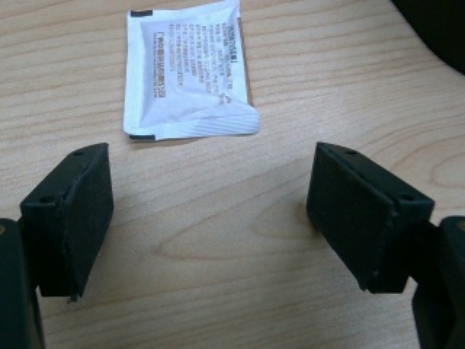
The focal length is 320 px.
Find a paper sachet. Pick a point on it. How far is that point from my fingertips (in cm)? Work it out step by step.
Where the fingertips would meet: pixel (204, 161), depth ≈ 10.8 cm
Paper sachet: pixel (186, 101), depth ≈ 11.7 cm
Ahead = object depth − fingertip depth = 11.7 − 10.8 = 0.9 cm
Right of the fingertips ≈ -0.6 cm
Down from the fingertips ≈ -2.3 cm
Straight-line distance = √(ahead² + right² + down²) = √(0.9² + (-0.6)² + (-2.3)²) = 2.5 cm
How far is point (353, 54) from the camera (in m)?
0.135
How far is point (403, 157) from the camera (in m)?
0.113
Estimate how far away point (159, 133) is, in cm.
11.4
